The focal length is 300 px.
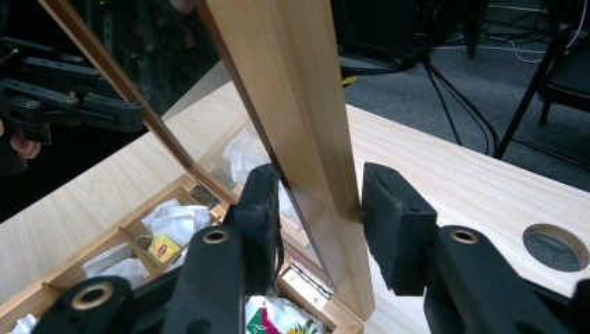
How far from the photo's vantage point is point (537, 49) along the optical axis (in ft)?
5.296

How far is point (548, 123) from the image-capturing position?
1222 mm

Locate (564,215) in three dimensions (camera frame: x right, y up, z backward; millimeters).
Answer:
(272, -49, -303)

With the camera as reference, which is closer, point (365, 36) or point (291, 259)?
point (291, 259)

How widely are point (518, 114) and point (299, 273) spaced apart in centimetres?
100.4

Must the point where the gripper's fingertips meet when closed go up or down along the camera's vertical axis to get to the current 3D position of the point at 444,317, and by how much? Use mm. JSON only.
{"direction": "down", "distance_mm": 27}

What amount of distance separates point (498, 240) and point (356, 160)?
177mm

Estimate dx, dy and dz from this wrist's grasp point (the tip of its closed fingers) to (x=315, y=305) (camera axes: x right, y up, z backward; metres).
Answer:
(0.006, -0.090, -0.097)

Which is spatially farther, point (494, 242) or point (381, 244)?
point (494, 242)

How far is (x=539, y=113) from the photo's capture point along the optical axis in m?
1.272

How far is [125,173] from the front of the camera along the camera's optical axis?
0.457 metres

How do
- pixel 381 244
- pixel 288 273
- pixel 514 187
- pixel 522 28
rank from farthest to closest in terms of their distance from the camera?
pixel 522 28 → pixel 514 187 → pixel 288 273 → pixel 381 244

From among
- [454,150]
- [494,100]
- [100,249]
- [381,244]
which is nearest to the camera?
[381,244]

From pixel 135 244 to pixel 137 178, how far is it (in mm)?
195

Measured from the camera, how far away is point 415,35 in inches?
61.73

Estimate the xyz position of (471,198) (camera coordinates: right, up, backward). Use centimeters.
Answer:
(19.6, -3.5, -33.3)

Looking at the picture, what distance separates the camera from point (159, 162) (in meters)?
0.463

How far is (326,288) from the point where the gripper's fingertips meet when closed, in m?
0.130

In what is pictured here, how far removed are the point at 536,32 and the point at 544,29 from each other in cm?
5.6

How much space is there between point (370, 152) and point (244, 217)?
0.355 meters

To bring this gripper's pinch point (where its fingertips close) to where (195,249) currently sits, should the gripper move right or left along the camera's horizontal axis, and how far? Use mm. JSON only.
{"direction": "left", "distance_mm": 29}

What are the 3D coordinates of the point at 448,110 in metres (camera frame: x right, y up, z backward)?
(0.716, 0.259, -1.396)

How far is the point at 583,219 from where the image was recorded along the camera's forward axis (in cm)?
29.7

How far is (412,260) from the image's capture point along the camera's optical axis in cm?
7.6

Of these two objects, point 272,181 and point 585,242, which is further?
point 585,242

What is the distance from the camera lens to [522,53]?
1.611 m

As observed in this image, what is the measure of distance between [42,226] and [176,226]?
266 millimetres
